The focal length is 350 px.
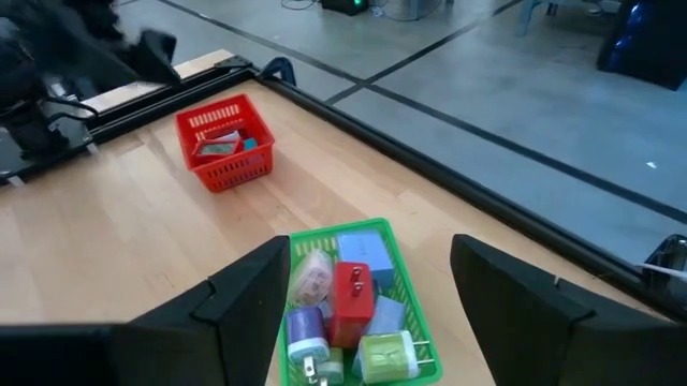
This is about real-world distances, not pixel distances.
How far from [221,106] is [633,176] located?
187.6cm

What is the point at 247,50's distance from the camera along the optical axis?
3.00 metres

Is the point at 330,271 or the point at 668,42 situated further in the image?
the point at 668,42

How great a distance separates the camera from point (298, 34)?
3.18 metres

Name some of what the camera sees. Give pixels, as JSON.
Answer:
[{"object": "red mesh basket", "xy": [227, 140]}]

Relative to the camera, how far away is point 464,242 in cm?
9.8

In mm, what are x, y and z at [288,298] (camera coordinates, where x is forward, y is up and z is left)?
(311, -96, 48)

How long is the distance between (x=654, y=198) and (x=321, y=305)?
6.015 feet

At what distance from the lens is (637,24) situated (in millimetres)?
2077

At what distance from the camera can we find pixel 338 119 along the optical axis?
1.820 feet

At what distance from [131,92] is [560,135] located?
1.98 metres

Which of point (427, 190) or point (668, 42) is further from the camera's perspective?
point (668, 42)

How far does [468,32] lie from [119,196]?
3.13 meters

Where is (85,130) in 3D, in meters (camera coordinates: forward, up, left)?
(0.569, 0.099, 0.423)

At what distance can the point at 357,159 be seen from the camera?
503 mm

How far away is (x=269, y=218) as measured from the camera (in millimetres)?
434

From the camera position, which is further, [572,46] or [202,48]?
[202,48]

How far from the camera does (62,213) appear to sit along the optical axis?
468 mm
